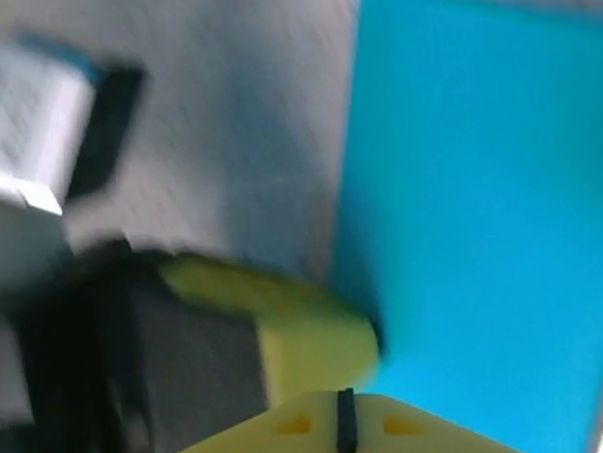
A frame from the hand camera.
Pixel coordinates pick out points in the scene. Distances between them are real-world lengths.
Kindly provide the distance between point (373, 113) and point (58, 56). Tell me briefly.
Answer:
Best guess: 8.1 centimeters.
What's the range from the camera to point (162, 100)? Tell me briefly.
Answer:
29.4 centimeters, roughly.
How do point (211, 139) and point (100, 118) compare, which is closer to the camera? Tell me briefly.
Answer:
Going with point (100, 118).
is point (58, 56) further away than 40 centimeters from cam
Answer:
No
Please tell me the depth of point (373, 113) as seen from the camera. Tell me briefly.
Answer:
It's 17.5 centimeters away.
